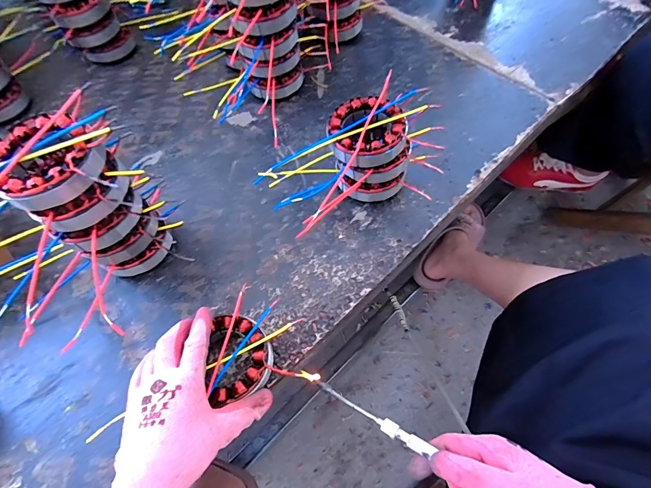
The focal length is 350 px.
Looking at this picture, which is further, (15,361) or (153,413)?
(15,361)

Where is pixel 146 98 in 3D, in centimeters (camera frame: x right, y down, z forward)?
(-28.6, -23.0, 57.9)

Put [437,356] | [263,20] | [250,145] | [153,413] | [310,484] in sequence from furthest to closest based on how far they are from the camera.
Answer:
1. [437,356]
2. [310,484]
3. [250,145]
4. [263,20]
5. [153,413]

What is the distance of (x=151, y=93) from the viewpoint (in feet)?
1.92

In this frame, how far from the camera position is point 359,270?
405mm

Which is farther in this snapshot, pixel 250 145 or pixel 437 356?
pixel 437 356

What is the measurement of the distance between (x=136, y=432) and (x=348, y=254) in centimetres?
26.5

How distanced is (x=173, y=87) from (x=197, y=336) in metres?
0.45

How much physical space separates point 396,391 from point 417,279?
289 millimetres

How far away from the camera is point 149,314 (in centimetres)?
39.0

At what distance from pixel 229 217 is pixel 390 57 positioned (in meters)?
0.38

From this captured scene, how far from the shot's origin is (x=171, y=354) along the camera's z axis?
0.30 meters

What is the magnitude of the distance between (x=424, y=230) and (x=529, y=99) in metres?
0.28

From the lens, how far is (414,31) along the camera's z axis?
60.6 centimetres

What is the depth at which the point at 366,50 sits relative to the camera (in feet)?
1.98

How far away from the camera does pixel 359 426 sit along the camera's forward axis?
0.81 m

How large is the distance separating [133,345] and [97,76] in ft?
1.61

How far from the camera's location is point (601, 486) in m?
0.35

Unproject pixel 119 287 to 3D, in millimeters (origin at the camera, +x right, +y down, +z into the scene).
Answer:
(-240, 51, 410)

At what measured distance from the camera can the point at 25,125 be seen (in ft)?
1.02

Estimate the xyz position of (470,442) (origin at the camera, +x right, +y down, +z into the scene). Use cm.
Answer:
(12.2, 16.8, 28.4)

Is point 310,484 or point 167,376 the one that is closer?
point 167,376

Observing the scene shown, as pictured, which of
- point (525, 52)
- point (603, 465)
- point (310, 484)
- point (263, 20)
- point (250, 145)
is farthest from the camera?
point (310, 484)
